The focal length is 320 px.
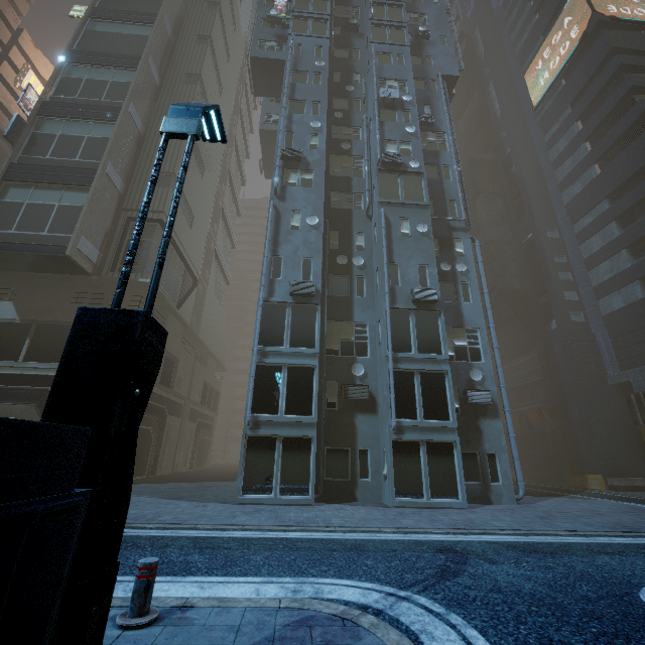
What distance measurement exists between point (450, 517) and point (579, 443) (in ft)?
71.5

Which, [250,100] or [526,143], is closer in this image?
[526,143]

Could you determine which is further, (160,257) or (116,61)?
(116,61)

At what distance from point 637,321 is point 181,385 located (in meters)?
37.0

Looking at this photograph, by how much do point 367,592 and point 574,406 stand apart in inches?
1142

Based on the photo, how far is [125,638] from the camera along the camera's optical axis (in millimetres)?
3469

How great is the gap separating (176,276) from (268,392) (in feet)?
61.3

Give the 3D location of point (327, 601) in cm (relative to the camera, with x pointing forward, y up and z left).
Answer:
(455, -394, -6)

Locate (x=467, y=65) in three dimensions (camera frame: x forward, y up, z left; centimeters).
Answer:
(4672, 3730, -2095)

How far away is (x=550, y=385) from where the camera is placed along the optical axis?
28016mm

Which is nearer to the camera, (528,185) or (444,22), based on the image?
(444,22)

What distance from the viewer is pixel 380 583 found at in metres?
5.19

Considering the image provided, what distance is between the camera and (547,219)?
105 ft

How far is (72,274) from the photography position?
2058 centimetres

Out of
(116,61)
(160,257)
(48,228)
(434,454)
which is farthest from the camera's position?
(116,61)

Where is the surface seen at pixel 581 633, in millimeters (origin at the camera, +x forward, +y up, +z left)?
(3844, -3706, -3081)

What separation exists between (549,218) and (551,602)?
3658 cm

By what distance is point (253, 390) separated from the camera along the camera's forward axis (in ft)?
44.3

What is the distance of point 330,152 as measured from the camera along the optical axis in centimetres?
2147

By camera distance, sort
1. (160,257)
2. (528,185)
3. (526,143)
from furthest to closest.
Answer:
1. (526,143)
2. (528,185)
3. (160,257)

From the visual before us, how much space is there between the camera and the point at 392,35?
24.7 meters

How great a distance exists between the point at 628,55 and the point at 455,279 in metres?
28.5

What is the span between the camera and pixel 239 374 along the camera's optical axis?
252 feet
